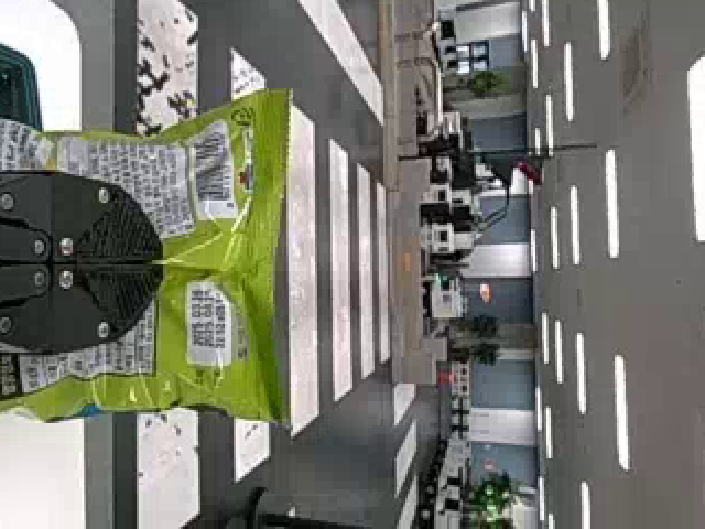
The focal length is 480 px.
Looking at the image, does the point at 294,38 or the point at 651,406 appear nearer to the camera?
the point at 294,38

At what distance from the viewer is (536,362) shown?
44.653ft

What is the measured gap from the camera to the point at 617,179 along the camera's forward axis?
5641mm

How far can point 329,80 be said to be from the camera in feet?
13.62

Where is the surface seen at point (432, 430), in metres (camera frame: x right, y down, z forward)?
(1.760, 3.711, 10.840)

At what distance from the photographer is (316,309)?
3653 mm

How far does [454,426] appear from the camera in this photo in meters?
14.16

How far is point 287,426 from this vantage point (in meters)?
3.04

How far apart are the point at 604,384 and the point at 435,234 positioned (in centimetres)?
378.1

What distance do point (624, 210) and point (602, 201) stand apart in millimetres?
935

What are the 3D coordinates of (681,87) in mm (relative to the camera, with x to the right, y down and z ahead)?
(2518, -1368, 3874)

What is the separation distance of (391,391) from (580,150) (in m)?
4.67

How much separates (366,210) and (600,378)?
13.363 ft

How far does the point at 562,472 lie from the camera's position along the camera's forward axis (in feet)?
31.47

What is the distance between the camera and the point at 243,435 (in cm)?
248.0

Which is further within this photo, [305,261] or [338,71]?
[338,71]

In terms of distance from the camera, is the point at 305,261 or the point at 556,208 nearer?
the point at 305,261

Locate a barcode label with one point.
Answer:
[212,170]
